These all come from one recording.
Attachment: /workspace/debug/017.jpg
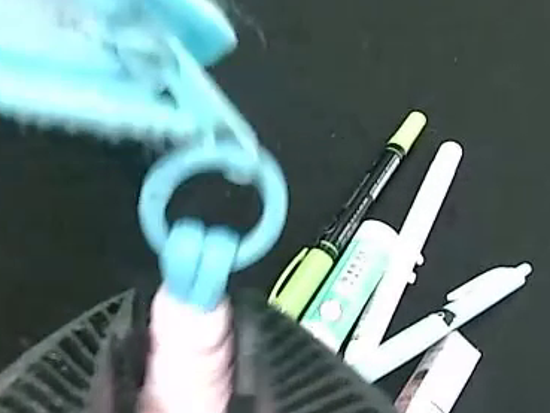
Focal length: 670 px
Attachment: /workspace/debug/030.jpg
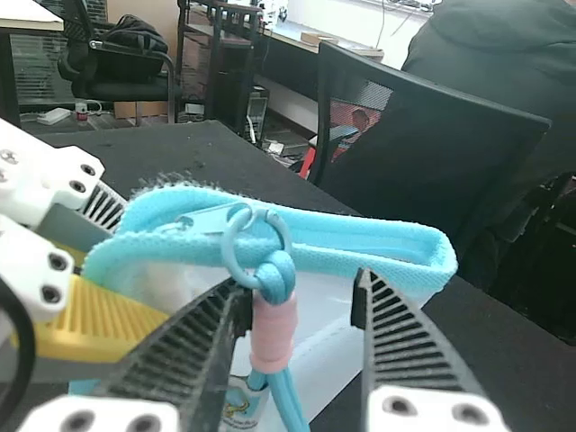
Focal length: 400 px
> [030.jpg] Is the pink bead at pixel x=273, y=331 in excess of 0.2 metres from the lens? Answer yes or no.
no
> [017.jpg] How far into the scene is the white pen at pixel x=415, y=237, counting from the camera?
0.314 metres
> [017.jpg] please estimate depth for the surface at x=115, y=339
0.115 metres
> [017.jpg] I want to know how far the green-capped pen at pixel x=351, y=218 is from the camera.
0.307 metres
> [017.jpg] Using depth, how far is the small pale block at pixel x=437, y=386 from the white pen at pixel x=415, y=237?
0.067 metres
